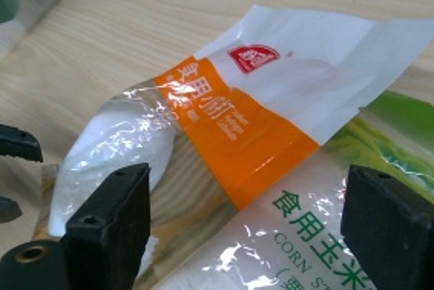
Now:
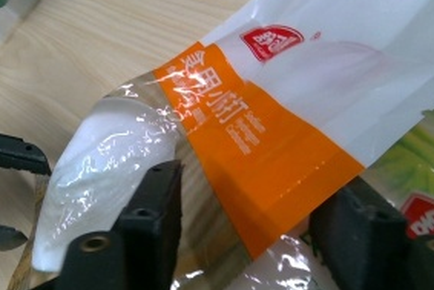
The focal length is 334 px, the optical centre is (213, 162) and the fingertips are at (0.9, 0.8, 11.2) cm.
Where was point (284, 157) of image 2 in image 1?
[262, 141]
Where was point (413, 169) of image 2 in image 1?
[357, 152]
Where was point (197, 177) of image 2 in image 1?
[193, 159]
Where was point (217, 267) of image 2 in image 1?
[210, 220]
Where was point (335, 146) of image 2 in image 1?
[300, 132]
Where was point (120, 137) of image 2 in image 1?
[125, 132]
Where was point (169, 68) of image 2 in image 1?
[168, 76]
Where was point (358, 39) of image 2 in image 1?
[320, 57]
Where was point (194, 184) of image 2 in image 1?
[191, 164]
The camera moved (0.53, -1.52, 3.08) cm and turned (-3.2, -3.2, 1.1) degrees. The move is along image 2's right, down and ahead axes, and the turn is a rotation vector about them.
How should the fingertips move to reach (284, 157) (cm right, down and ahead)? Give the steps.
Match in image 1: (262, 141)
Lens distortion: small
Without the rotation = (262, 141) rotated by (3.2, 3.2, -1.1) degrees = (281, 121)
Disparity in y = 121 - 157 = -36 px
Pixels from centre = 121 - 162 = -41 px
Depth = (focal length · move down - pixels from centre · move ahead) / disparity = (334 · (-1.52) - (-41) · 3.08) / (-36) = (-507.68 - (-126.28)) / (-36) = -381.4 / (-36) = 10.6 cm
Right of the camera = (x - centre x) · depth / focal length = (284 - 213) · 10.6 / 334 = 2.3 cm
Down from the camera = (y - centre y) · depth / focal length = (157 - 162) · 10.6 / 334 = -0.2 cm
Offset = (right, down, depth) - fingertips = (2.3, -0.2, 10.6) - (0.9, 0.8, 11.2) = (1.4, -1.0, -0.6) cm
Between the fingers? maybe
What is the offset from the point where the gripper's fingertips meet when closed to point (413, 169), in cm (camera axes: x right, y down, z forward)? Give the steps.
Match in image 1: (357, 152)
Lens distortion: small
Without the rotation = (357, 152) rotated by (3.2, 3.2, -1.1) degrees = (380, 130)
Disparity in y = 130 - 169 = -39 px
Pixels from centre = 130 - 162 = -32 px
Depth = (focal length · move down - pixels from centre · move ahead) / disparity = (334 · (-1.52) - (-32) · 3.08) / (-39) = (-507.68 - (-98.56)) / (-39) = -409.12 / (-39) = 10.5 cm
Right of the camera = (x - centre x) · depth / focal length = (413 - 213) · 10.5 / 334 = 6.3 cm
Down from the camera = (y - centre y) · depth / focal length = (169 - 162) · 10.5 / 334 = 0.2 cm
Offset = (right, down, depth) - fingertips = (6.3, 0.2, 10.5) - (0.9, 0.8, 11.2) = (5.4, -0.6, -0.7) cm
Between the fingers? no
